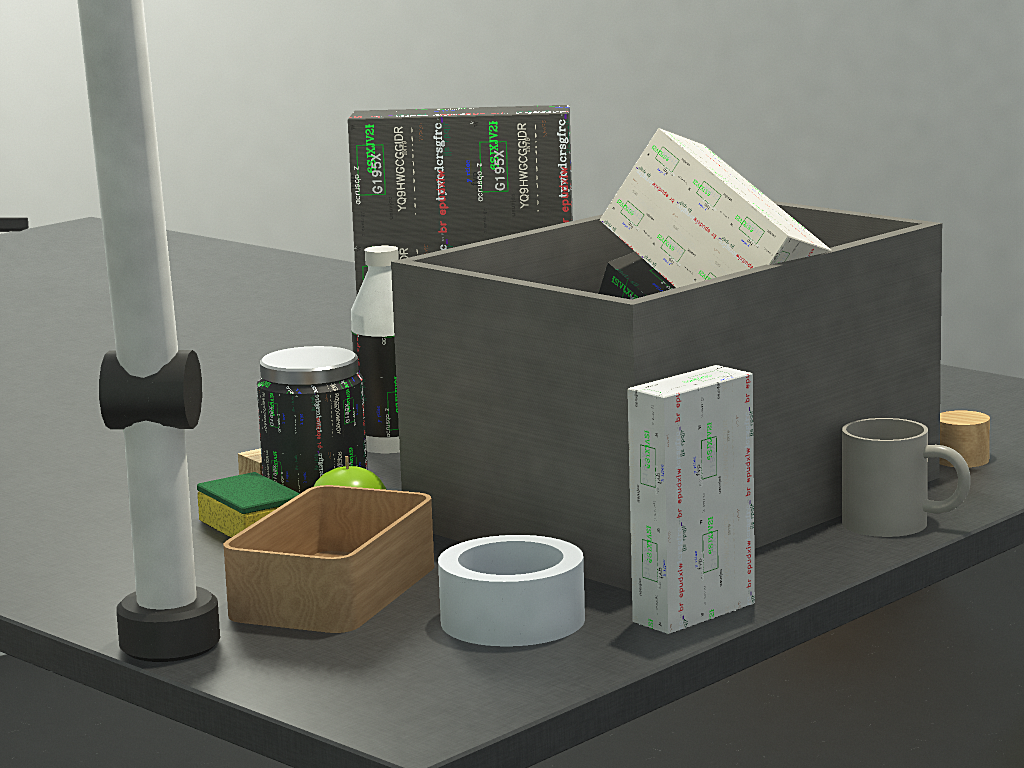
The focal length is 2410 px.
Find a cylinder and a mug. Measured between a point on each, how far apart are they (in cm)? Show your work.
Cylinder: pixel (966, 436), depth ~ 206.6 cm
Mug: pixel (892, 477), depth ~ 188.5 cm
Gap across the image ~ 9.6 cm
Depth gap = 206.6 - 188.5 = 18.1 cm
Distance = sqrt(gap across the image**2 + depth gap**2) = sqrt(9.6**2 + 18.1**2) = 20.5 cm
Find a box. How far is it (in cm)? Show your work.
Pixel: (700, 215)
Opposite edges: (669, 281), (749, 183)
Size in the image = sqrt((749 - 669)**2 + (281 - 183)**2) = 127 px
Actual size ~ 10.3 cm
Distance from the camera = focal length * actual size / size in the image = 2410 * 10.3 / 127 = 195.5 cm
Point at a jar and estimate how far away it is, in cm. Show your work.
Pixel: (310, 414)
Opposite edges: (259, 422), (364, 416)
Size in the image = sqrt((364 - 259)**2 + (422 - 416)**2) = 105 px
Actual size ~ 8.8 cm
Distance from the camera = focal length * actual size / size in the image = 2410 * 8.8 / 105 = 202.0 cm
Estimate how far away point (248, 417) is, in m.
2.313
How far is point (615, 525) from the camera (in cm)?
179.3
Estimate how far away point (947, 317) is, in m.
5.489
